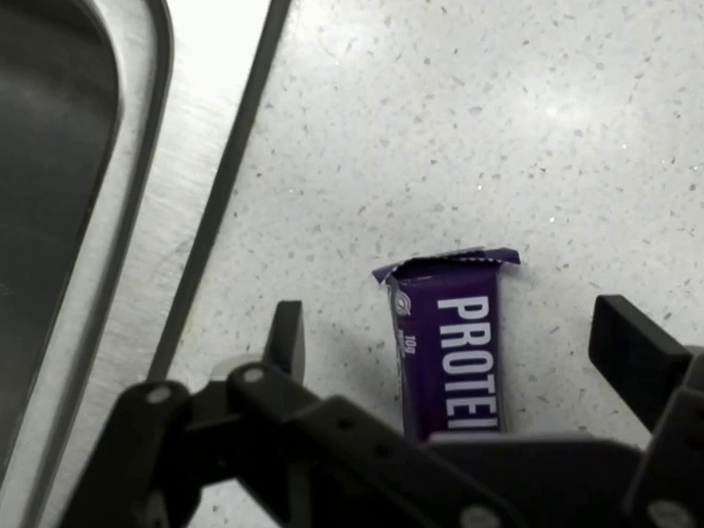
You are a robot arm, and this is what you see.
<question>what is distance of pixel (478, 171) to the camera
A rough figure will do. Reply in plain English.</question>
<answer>Depth: 194 millimetres.</answer>
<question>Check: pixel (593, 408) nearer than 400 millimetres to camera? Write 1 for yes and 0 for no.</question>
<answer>1</answer>
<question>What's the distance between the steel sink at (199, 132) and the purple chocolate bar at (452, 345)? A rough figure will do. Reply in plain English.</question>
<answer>My estimate is 119 millimetres.</answer>
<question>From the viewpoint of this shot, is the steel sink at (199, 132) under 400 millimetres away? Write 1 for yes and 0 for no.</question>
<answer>1</answer>
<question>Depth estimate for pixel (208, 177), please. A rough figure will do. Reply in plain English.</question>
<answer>Its depth is about 198 millimetres.</answer>
